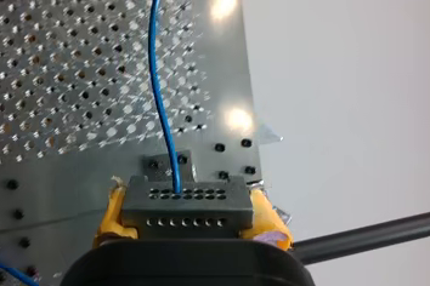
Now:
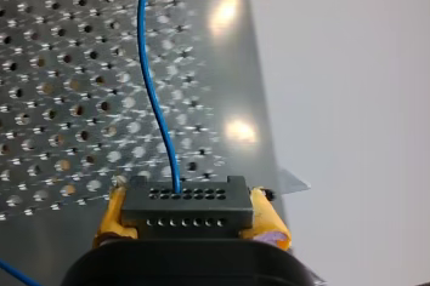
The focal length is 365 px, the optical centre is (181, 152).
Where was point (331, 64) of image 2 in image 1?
[300, 40]
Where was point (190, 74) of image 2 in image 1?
[187, 46]
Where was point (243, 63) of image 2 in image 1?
[229, 38]
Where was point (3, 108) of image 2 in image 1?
[42, 70]
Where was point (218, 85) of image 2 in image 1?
[209, 55]
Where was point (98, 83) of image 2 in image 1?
[116, 51]
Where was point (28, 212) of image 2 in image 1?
[61, 151]
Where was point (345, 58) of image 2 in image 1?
[312, 36]
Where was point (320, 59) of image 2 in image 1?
[291, 36]
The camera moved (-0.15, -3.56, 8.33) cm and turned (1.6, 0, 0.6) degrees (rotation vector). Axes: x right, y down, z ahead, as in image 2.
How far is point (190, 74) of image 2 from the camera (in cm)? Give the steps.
In image 1: (187, 46)
Lens distortion: small
With the camera's turn undone = (187, 46) rotated by (-1.6, 0, -0.6) degrees = (186, 57)
Parallax in y = 57 - 74 = -17 px
Pixels from centre = 57 - 152 = -95 px
Depth = (focal length · move down - pixels from centre · move ahead) / parallax = (365 · (-3.56) - (-95) · 8.33) / (-17) = (-1299.4 - (-791.35)) / (-17) = -508.05 / (-17) = 29.9 cm
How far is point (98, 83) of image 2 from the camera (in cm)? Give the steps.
In image 1: (116, 51)
Lens distortion: small
With the camera's turn undone = (116, 51) rotated by (-1.6, 0, -0.6) degrees = (115, 63)
Parallax in y = 63 - 83 = -20 px
Pixels from centre = 63 - 152 = -89 px
Depth = (focal length · move down - pixels from centre · move ahead) / parallax = (365 · (-3.56) - (-89) · 8.33) / (-20) = (-1299.4 - (-741.37)) / (-20) = -558.03 / (-20) = 27.9 cm
